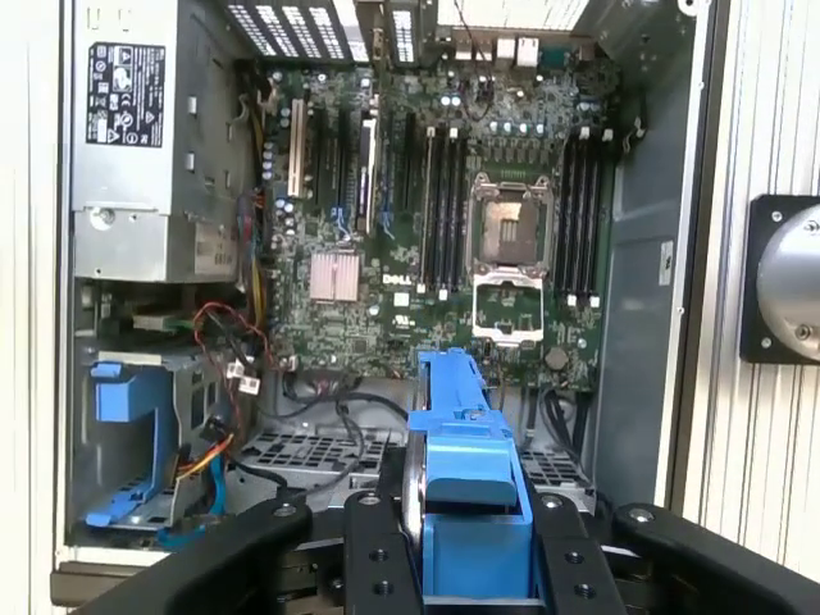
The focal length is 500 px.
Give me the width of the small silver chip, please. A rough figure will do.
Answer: I'd say 44 millimeters.
